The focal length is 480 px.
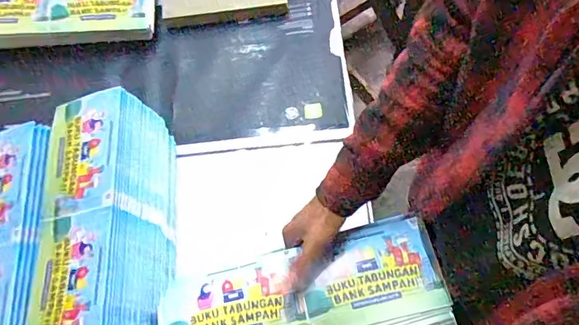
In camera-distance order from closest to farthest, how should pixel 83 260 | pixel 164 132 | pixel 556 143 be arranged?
1. pixel 556 143
2. pixel 83 260
3. pixel 164 132

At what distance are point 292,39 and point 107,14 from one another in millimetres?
296

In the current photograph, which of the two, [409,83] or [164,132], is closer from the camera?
[409,83]

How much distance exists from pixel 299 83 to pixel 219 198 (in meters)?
0.219

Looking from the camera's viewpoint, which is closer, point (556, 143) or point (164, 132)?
point (556, 143)

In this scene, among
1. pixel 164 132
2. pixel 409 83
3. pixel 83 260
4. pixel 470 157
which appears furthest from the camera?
pixel 164 132

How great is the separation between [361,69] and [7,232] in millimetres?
1125

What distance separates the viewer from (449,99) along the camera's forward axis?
1.448ft

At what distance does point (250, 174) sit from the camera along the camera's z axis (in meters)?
0.744

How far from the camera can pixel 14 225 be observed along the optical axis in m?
0.590

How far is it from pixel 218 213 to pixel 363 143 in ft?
1.074

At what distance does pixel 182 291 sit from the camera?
1.874ft

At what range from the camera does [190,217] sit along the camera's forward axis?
766 mm

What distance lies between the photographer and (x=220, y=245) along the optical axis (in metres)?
0.773

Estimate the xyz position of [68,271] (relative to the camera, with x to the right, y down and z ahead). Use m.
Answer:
(-0.243, 0.120, 0.544)

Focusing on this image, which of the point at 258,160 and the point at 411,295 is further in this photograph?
the point at 258,160

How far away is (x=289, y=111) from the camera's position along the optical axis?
741mm

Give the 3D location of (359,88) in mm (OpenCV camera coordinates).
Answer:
(221, -231, 1502)

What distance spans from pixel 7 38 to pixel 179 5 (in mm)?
281

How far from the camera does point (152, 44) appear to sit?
0.801 m

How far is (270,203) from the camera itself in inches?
29.88

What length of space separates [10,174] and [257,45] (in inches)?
15.72

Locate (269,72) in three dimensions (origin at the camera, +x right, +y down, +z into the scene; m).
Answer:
(-0.031, -0.144, 0.769)
